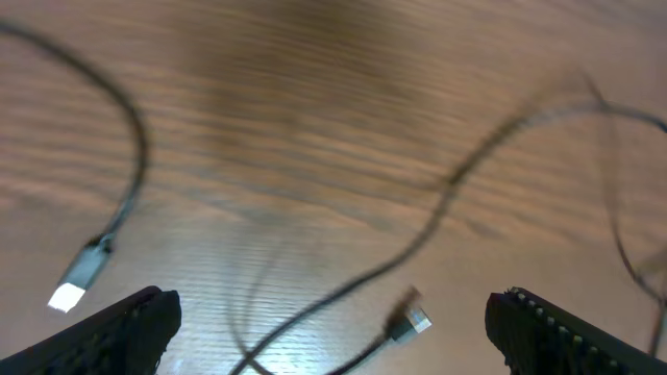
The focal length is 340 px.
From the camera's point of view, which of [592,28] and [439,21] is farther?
[592,28]

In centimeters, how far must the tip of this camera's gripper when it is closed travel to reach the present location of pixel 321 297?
15.3

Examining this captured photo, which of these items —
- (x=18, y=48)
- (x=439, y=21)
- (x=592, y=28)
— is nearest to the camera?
(x=18, y=48)

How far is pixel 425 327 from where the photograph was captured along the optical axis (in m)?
0.258

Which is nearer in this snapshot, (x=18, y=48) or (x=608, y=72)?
(x=18, y=48)

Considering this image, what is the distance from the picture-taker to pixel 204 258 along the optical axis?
223 mm

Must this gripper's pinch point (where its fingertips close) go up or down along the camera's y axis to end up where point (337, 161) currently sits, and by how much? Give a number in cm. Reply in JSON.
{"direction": "up", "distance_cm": 5.2}

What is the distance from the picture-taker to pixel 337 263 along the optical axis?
0.243 meters

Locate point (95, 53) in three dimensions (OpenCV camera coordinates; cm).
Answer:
(-14.8, -8.3, 20.6)

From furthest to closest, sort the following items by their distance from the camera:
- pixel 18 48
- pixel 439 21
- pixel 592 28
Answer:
pixel 592 28 > pixel 439 21 > pixel 18 48

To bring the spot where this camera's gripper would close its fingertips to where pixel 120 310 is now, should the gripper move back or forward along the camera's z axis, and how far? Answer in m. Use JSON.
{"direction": "back", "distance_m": 0.019}

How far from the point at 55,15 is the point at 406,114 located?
0.761 ft

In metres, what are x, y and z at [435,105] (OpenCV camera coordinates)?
(0.076, -0.063, 0.257)

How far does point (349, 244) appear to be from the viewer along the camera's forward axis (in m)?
0.245

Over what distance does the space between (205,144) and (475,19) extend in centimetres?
22.4

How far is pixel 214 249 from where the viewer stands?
8.84 inches

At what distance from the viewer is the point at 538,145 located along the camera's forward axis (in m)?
0.279

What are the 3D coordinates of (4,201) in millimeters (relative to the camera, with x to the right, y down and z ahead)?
(-195, 8, 198)

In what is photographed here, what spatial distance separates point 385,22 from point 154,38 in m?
0.157

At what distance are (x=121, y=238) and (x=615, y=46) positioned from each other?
1.376ft

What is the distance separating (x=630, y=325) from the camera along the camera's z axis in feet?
1.000

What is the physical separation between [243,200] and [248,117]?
0.056m

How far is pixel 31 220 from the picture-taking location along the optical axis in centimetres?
20.1

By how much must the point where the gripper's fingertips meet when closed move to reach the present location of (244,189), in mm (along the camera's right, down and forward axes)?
(-60, -33, 133)

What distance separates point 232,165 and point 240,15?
10.0 centimetres

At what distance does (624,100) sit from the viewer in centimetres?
29.8
